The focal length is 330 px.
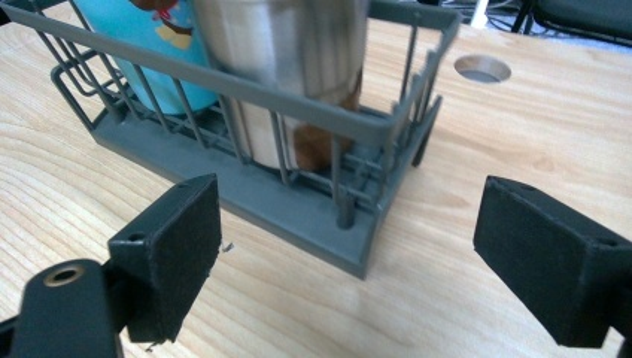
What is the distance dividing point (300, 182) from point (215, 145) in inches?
2.60

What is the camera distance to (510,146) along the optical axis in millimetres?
231

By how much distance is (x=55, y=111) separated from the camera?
0.285 m

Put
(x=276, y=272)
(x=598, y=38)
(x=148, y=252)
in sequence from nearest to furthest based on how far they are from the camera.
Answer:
(x=148, y=252)
(x=276, y=272)
(x=598, y=38)

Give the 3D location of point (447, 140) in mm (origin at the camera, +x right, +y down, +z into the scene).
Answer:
(97, -28, 238)

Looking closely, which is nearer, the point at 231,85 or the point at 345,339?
the point at 231,85

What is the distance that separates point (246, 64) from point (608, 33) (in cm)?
94.6

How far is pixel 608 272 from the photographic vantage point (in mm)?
61

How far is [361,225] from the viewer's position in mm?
171

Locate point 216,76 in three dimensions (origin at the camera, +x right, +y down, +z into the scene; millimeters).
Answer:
(-37, -38, 121)

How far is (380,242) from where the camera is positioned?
0.186 metres

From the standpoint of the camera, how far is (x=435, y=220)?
19.4cm

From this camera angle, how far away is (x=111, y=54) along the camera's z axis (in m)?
0.150

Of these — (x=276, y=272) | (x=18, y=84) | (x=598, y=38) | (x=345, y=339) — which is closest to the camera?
(x=345, y=339)

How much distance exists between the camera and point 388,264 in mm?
177

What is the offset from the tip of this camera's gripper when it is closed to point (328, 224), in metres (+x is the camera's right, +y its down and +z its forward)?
(-0.002, 0.018, 0.063)

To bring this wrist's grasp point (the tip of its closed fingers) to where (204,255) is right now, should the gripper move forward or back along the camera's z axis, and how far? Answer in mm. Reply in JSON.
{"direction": "back", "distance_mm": 29}

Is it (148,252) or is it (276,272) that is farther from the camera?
(276,272)

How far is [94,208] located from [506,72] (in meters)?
0.357

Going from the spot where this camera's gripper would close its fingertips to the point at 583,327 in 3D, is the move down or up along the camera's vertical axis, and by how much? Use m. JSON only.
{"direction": "down", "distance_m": 0.023}

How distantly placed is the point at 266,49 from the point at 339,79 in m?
0.031

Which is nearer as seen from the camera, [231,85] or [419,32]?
[231,85]

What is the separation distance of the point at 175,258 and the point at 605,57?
15.90 inches

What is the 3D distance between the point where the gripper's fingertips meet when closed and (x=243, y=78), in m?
0.059

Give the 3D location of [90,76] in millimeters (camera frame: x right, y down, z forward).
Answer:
(-143, -65, 204)

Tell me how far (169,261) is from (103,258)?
0.153 m

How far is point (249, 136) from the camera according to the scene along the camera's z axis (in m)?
0.153
